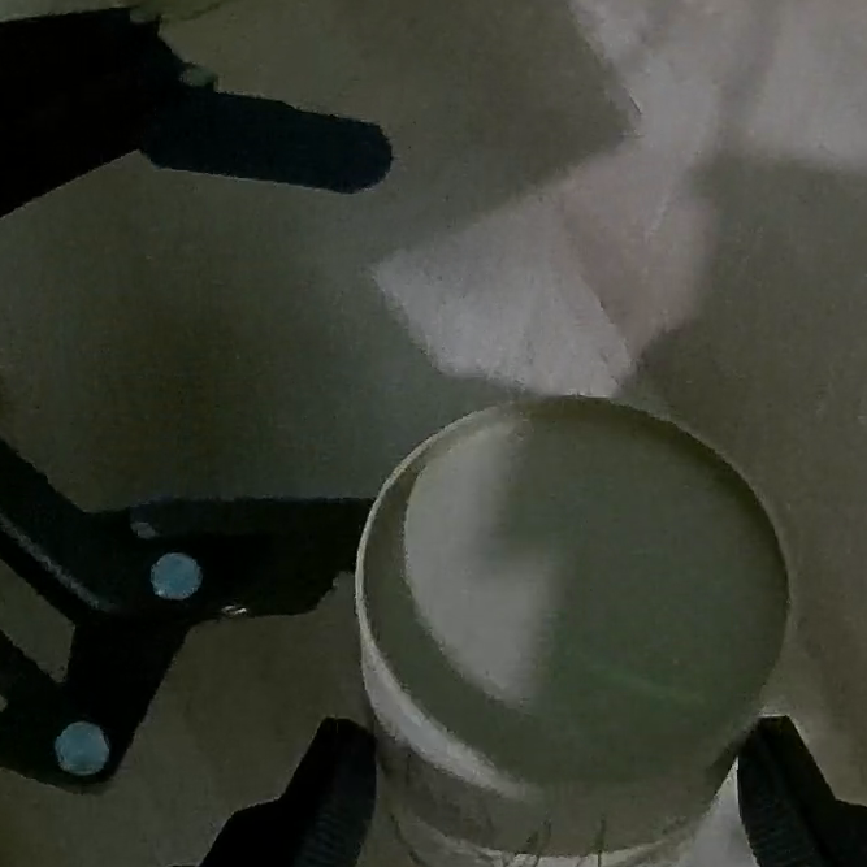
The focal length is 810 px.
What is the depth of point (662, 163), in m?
0.224
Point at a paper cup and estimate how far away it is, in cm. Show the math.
Pixel: (569, 579)
Endpoints: (365, 674), (784, 635)
Apparent size = √((784 − 365)² + (674 − 635)²) = 421 px
Actual size ≈ 5.0 cm
Depth = focal length × actual size ÷ apparent size = 810 × 5.0 ÷ 421 = 9.6 cm
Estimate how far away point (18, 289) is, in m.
0.198
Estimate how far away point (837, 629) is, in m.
0.196
